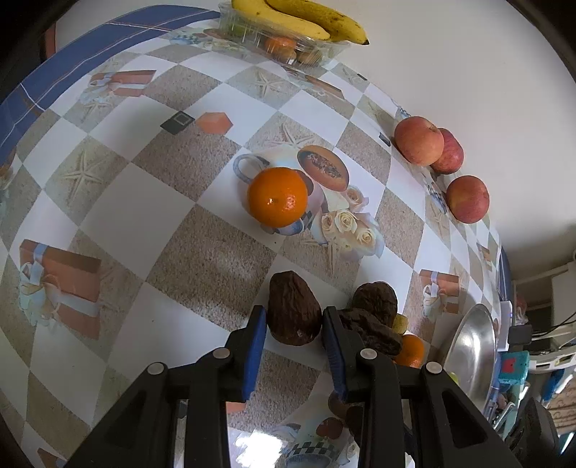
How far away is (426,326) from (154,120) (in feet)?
1.08

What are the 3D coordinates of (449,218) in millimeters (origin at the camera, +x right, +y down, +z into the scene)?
(234, -52, 265)

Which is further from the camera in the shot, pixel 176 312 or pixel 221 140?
pixel 221 140

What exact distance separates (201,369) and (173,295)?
66 millimetres

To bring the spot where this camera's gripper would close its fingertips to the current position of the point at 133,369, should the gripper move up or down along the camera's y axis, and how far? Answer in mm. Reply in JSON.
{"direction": "down", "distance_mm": 35}

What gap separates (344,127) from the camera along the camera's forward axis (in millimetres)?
211

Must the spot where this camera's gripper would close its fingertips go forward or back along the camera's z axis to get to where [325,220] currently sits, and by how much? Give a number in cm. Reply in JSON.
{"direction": "forward", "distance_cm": 4.4}

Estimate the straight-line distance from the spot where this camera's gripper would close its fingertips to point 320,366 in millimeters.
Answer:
53

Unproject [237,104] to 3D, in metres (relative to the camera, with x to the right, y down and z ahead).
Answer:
(-0.050, -0.138, 0.167)

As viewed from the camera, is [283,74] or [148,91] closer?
[148,91]

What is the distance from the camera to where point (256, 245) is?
147 mm

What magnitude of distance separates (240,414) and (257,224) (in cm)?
13.1

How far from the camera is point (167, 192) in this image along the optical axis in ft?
0.43

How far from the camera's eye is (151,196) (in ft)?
0.41

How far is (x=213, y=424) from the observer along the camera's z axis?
45mm

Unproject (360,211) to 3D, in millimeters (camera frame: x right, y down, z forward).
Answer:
(62, -38, 191)

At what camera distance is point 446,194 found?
11.05 inches

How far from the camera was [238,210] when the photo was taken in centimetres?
14.8

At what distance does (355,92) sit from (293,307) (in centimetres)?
32.5

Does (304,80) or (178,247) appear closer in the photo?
(178,247)

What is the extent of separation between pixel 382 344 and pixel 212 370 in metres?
0.10

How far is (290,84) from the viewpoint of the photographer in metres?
0.20

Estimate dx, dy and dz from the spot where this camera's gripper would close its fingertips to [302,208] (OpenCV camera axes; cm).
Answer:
(0.8, -6.3, 0.9)

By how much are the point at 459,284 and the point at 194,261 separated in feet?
1.01

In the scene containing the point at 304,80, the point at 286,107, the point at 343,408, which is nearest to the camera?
the point at 343,408

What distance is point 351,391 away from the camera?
0.06 metres

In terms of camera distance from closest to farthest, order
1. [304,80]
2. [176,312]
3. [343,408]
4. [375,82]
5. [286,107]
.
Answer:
[176,312]
[343,408]
[286,107]
[304,80]
[375,82]
